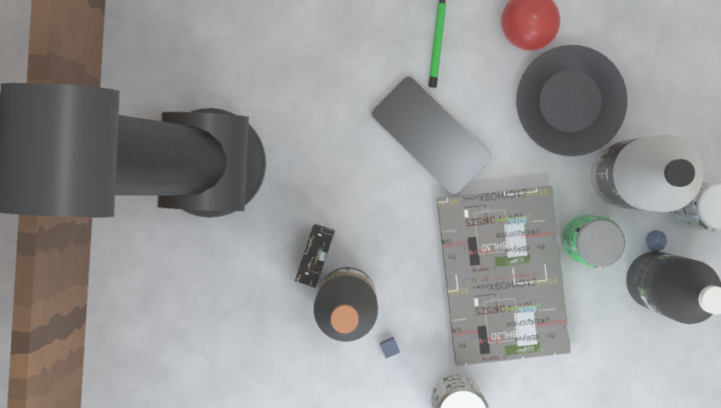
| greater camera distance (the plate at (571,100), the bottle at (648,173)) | The plate |
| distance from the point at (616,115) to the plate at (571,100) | 6 centimeters |
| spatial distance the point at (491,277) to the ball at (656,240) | 22 centimeters |
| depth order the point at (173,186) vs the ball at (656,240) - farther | The ball at (656,240) |
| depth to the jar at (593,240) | 163 centimeters |
